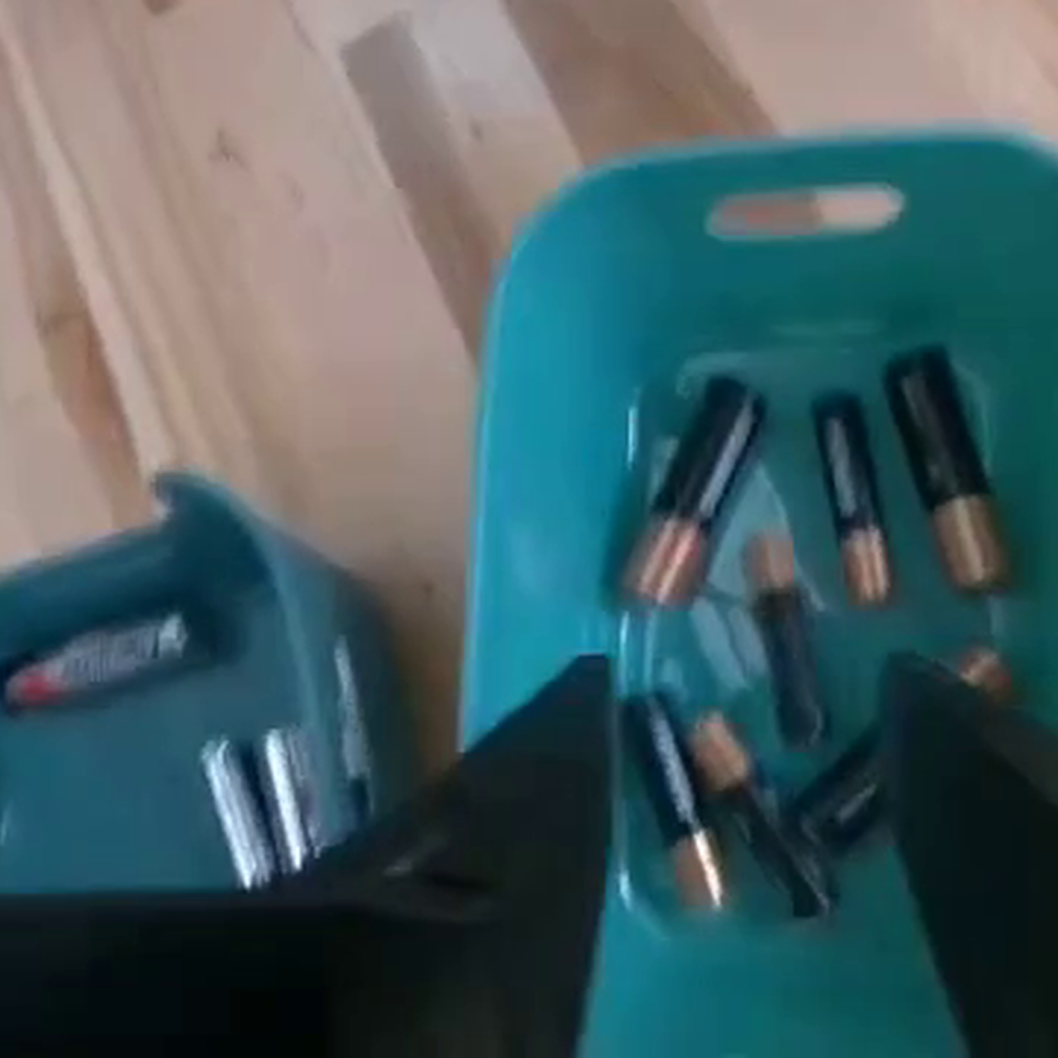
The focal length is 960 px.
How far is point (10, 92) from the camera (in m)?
0.27
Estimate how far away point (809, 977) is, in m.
0.18
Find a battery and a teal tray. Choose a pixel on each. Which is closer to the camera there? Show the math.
Battery: pixel (113, 656), depth ≈ 21.3 cm
Teal tray: pixel (648, 304), depth ≈ 18.9 cm
Comparison: 18.9 < 21.3
Answer: teal tray
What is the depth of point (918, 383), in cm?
19.3
